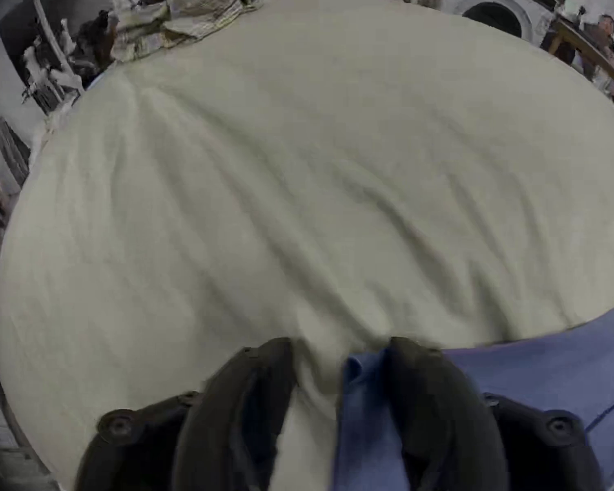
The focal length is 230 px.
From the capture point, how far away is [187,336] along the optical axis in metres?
0.113

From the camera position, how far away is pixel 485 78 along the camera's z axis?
176 mm

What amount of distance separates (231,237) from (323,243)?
0.172ft

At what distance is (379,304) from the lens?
108mm

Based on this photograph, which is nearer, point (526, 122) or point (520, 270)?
point (520, 270)

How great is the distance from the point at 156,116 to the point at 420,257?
0.272 metres

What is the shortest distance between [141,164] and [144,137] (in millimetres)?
40

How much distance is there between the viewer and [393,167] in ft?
0.444

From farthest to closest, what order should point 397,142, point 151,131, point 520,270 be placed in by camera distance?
point 151,131 > point 397,142 > point 520,270

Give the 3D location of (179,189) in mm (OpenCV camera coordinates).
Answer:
(-91, -39, 147)

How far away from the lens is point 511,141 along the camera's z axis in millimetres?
137

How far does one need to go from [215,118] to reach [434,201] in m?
0.182

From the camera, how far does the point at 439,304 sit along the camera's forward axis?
0.345ft

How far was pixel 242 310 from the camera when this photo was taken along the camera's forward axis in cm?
11.5

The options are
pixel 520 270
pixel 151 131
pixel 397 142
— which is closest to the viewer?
pixel 520 270

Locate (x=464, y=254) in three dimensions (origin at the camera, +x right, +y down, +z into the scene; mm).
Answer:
(89, 6, 111)

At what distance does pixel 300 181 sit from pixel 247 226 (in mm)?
41

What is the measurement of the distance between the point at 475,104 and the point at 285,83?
0.608ft

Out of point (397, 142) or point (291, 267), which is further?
point (397, 142)

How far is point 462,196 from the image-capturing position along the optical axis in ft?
0.406

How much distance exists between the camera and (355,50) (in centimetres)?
20.1

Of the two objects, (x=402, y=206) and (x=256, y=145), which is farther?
(x=256, y=145)

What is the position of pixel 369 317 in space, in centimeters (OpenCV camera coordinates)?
(3.0, 3.5, 10.6)
